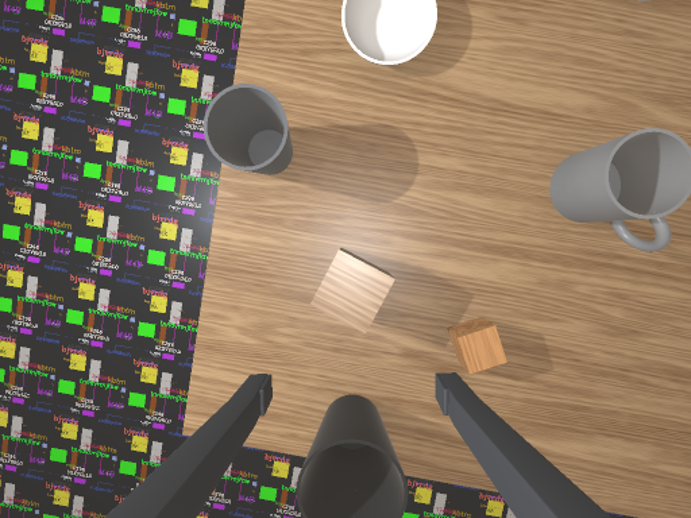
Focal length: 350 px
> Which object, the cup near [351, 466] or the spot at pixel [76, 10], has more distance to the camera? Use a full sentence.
Of the cup near [351, 466] and the spot at pixel [76, 10], the one farther from the camera is the spot at pixel [76, 10].
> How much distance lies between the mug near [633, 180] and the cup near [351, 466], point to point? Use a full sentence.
distance from the mug near [633, 180] to the cup near [351, 466] is roughly 401 mm
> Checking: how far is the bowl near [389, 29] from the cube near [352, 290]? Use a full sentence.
The distance from the bowl near [389, 29] to the cube near [352, 290] is 266 mm.
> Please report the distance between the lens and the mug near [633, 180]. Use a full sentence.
The mug near [633, 180] appears at a camera distance of 341 mm.
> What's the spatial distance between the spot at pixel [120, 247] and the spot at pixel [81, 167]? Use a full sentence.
The straight-line distance between the spot at pixel [120, 247] and the spot at pixel [81, 167] is 261 mm.
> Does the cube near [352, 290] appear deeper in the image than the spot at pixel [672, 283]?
Nope
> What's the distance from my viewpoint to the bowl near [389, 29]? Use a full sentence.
As far as I can tell, the bowl near [389, 29] is 353 mm from the camera.
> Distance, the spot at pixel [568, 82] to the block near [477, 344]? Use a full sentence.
The straight-line distance between the spot at pixel [568, 82] and the block near [477, 344] is 282 mm.
